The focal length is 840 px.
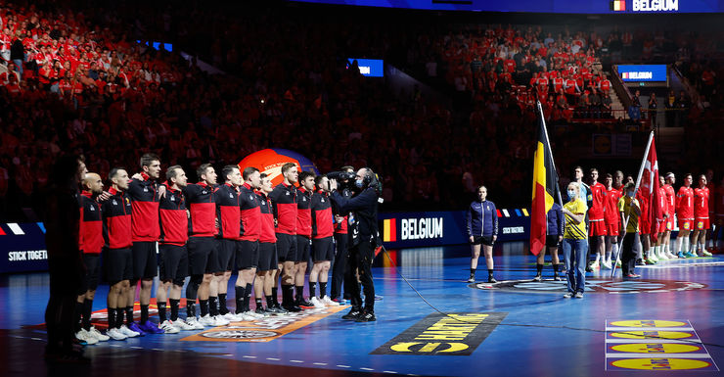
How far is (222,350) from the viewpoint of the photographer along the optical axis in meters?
10.1

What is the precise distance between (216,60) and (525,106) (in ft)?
43.7

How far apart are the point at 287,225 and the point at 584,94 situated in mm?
25711

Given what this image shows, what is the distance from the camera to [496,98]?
35.7 meters

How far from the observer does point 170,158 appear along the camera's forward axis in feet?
74.7

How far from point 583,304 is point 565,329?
2.82m

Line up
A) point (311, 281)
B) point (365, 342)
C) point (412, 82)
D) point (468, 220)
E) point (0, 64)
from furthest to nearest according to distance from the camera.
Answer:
point (412, 82) → point (0, 64) → point (468, 220) → point (311, 281) → point (365, 342)

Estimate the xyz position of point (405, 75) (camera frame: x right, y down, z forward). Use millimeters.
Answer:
(1886, -4873, 36594)

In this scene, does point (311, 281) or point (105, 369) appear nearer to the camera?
point (105, 369)

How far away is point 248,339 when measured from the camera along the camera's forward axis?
35.6 feet

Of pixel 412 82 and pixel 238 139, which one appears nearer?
pixel 238 139

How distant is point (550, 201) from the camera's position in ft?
47.2

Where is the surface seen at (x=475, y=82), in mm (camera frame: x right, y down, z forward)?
(4978, -4655, 37219)

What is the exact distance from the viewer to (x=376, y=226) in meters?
12.8

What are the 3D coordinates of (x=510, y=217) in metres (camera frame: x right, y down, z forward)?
(5.32, 1.05, 30.34)

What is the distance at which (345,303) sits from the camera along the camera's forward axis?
14.6m

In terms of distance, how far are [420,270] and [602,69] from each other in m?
23.6

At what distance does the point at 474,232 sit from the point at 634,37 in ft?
93.0

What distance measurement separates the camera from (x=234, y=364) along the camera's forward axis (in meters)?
9.16

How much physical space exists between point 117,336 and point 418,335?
3.86 metres

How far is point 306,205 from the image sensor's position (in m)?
14.0

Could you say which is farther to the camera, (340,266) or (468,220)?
(468,220)

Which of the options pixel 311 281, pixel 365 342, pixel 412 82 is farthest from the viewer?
pixel 412 82
